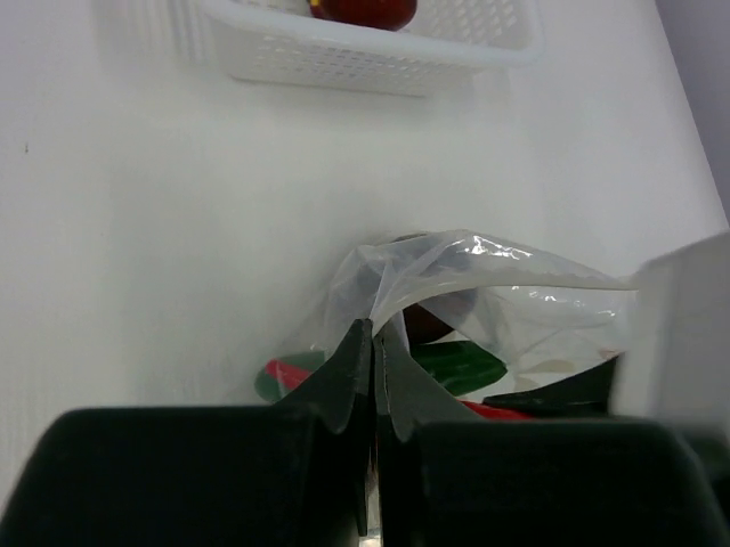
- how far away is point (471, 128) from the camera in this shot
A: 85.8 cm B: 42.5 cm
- B
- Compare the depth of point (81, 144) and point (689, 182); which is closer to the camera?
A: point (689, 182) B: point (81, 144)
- B
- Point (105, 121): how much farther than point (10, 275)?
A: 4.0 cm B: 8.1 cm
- A
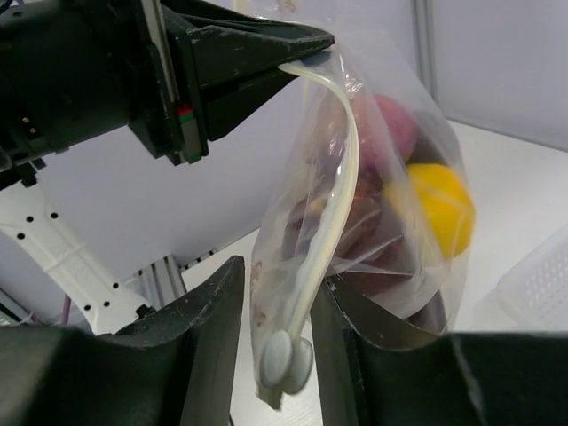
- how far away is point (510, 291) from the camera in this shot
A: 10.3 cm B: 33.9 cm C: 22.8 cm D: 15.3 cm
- B
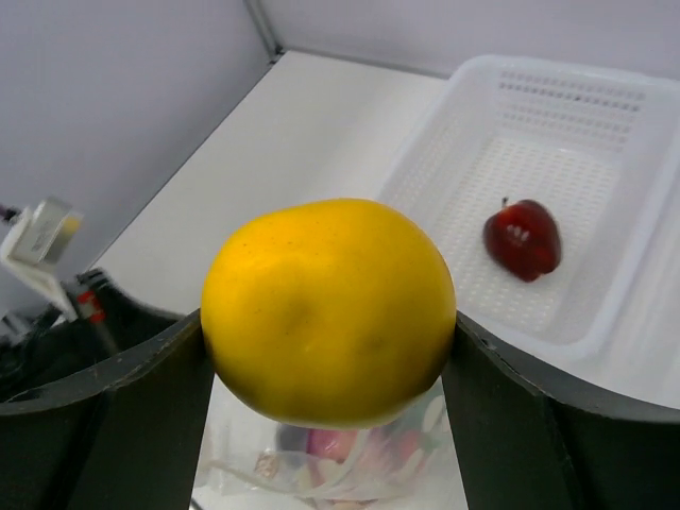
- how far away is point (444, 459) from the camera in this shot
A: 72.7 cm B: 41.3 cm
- B
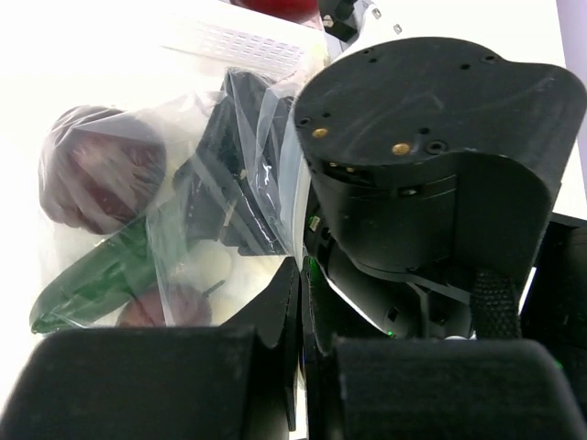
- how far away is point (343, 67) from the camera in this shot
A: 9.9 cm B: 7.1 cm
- A
